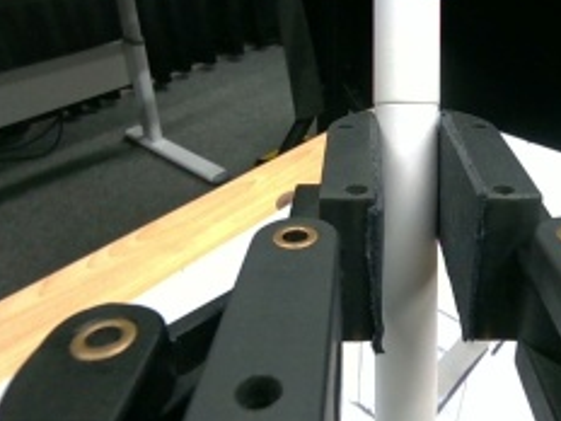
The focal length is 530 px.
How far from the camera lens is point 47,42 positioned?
2.01 metres

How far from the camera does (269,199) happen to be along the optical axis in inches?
21.88

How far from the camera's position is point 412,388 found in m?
0.12

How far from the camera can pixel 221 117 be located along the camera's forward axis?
2.23m

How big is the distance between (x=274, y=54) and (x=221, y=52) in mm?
303

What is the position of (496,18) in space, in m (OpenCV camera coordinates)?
(0.396, -0.354, 0.897)

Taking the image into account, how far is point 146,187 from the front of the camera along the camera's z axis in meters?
1.82

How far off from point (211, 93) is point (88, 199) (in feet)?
2.89

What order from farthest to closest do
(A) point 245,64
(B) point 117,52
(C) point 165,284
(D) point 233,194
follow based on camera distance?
(A) point 245,64, (B) point 117,52, (D) point 233,194, (C) point 165,284

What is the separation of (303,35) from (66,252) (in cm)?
91.6

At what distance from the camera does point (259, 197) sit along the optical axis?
1.837 ft

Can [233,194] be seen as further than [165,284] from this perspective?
Yes

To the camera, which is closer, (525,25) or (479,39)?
(525,25)

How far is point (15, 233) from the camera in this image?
1.66 meters

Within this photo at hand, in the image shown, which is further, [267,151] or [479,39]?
[267,151]

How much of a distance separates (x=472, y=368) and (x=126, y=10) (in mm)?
1664

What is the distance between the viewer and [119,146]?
2.07 metres

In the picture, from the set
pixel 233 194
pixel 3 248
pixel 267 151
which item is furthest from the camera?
pixel 267 151

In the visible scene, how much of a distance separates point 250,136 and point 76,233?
723 millimetres

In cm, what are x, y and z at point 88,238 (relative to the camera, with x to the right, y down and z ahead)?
(-53.7, 7.6, 161.7)

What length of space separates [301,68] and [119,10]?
1.986ft

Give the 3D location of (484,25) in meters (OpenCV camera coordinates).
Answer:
(0.386, -0.352, 0.931)

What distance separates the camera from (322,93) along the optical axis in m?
1.55
